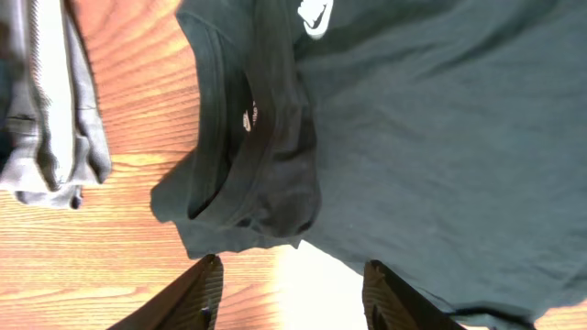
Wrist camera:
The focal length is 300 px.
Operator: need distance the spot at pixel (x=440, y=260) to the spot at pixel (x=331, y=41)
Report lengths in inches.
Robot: My estimate is 9.2 inches.
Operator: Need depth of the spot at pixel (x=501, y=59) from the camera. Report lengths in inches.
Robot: The camera is 8.5 inches from the spot at pixel (x=501, y=59).
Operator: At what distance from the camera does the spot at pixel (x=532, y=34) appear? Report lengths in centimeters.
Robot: I'd say 20.7 centimeters.
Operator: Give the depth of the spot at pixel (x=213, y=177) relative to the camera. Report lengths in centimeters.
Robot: Estimated at 25.4 centimeters.
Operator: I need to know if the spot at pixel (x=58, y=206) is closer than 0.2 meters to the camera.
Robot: no
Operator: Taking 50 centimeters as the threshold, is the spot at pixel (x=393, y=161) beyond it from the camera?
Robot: no
